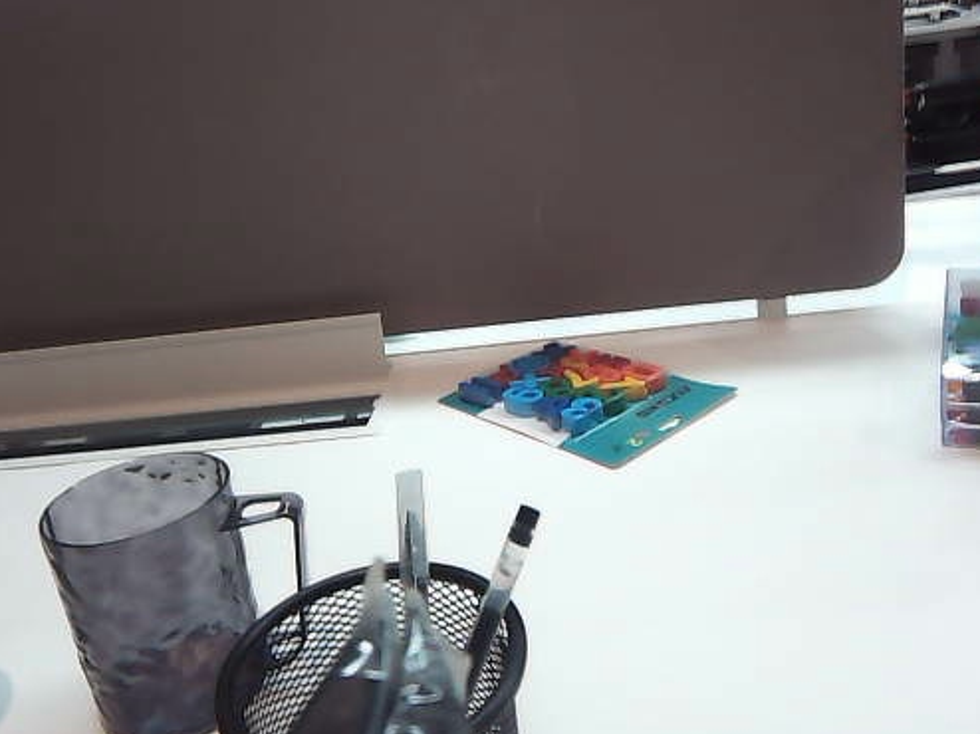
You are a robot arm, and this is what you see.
The range from the camera to the pen container located at <276, 667> is 28.7 centimeters.
In the left-right direction, the pen container located at <276, 667> is displaced from the claw by 5.8 centimeters left.
Judging by the wrist camera, the tool tip reaches alignment with the pen container located at <276, 667> by moving down.
